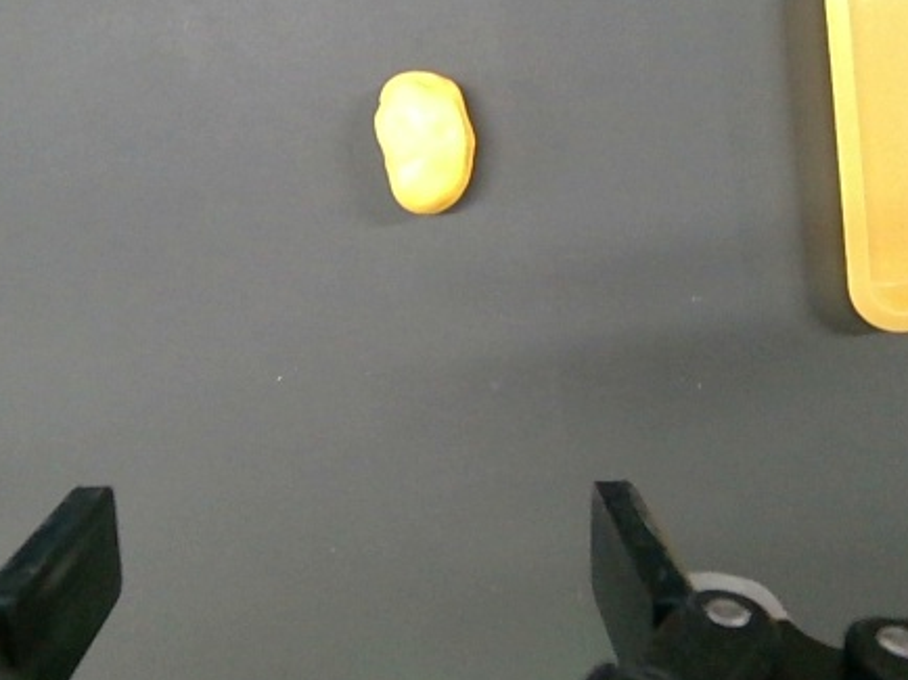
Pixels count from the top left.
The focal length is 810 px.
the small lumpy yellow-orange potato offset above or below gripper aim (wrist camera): up by 97 millimeters
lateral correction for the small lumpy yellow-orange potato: right by 19 millimeters
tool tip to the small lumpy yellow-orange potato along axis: 361 millimeters
